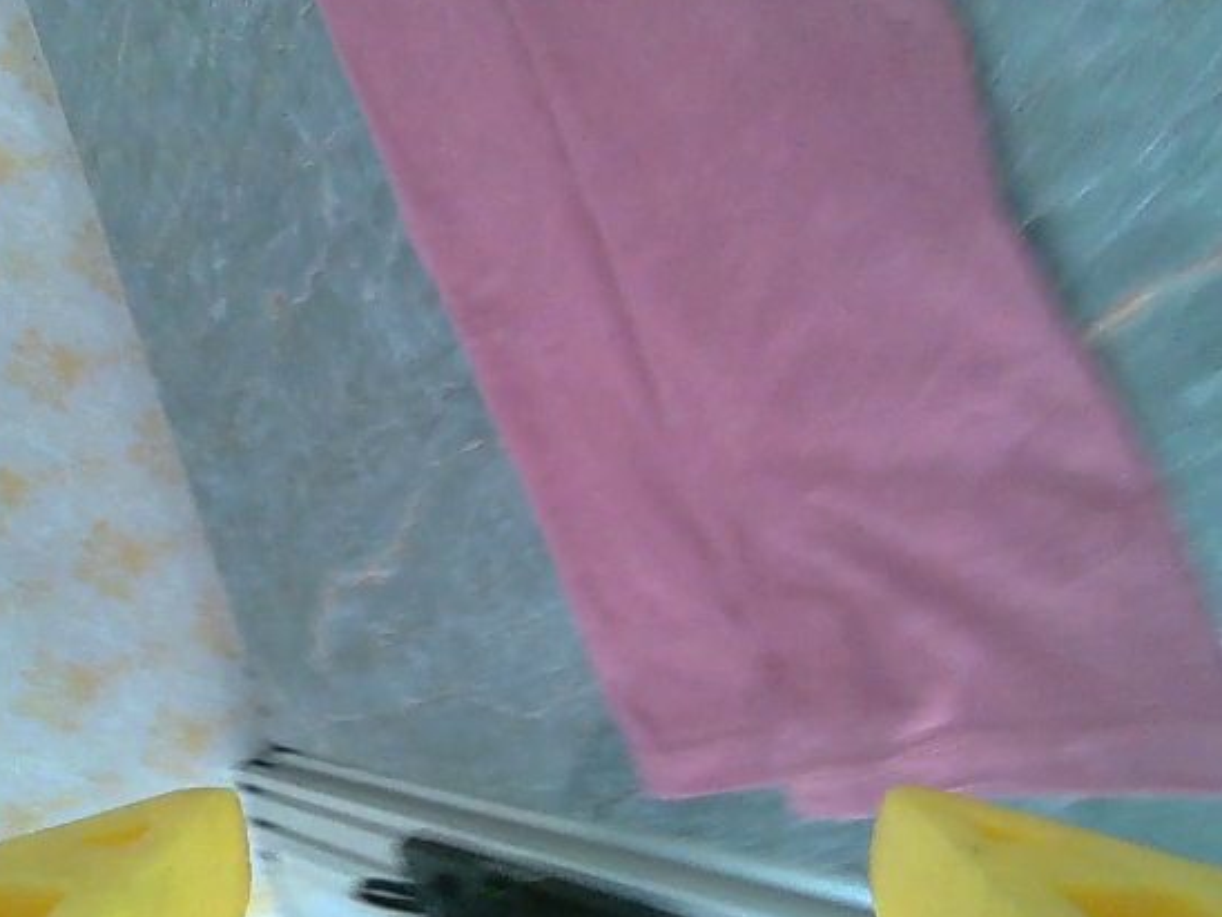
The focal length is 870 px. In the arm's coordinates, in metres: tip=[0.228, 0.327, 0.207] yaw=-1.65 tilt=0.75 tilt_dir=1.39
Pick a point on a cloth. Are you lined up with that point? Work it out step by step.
Cloth: pixel (841, 485)
Going straight down, the gripper lands at: (1059, 432)
Offset right in the picture ≈ -0.055 m
Offset up in the picture ≈ -0.028 m
Picture right, in the arm's axes = (cos(yaw), sin(yaw)) = (cos(-1.65), sin(-1.65)) = (-0.079, -0.997)
Picture up, in the arm's axes = (-sin(yaw), cos(yaw)) = (0.997, -0.079)
Move = offset right · picture right + offset up · picture up = -0.055 · (-0.079, -0.997) + (-0.028) · (0.997, -0.079) = (-0.024, 0.057) m
New position = tip + move = (0.228, 0.327) + (-0.024, 0.057) = (0.204, 0.384) m
Length of the move = √((-0.024)² + 0.057²) = 0.062 m
Lined up (within 0.02 m)? 0.062 ≥ 0.02, so no
